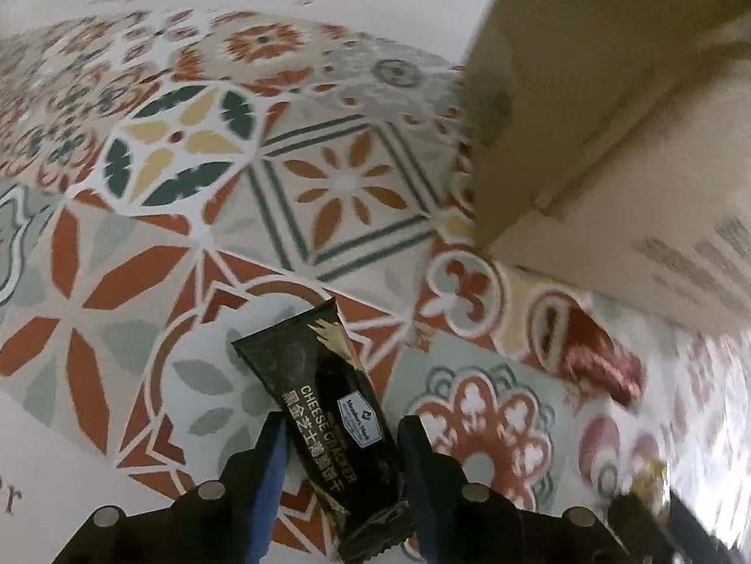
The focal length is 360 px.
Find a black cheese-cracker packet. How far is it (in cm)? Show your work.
Position in the image: (306, 361)
Endpoints: (297, 452), (380, 409)
Span in the image = √((380 - 297)² + (452 - 409)²) = 93 px
Actual span ≈ 3.1 cm
Distance = focal length × actual span / span in the image = 360 × 3.1 / 93 = 12.0 cm
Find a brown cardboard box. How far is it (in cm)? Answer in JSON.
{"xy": [581, 159], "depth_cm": 7.7}
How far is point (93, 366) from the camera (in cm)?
12.1
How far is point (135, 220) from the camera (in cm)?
13.7
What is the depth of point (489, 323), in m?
0.145
